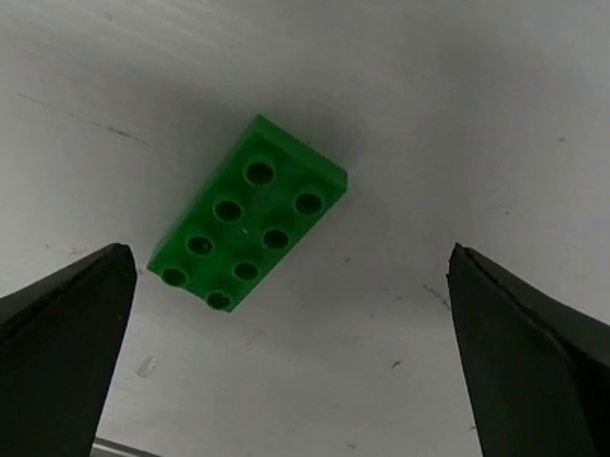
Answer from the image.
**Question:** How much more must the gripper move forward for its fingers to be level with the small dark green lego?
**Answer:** 23 mm

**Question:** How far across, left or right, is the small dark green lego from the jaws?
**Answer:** 5 mm to the left

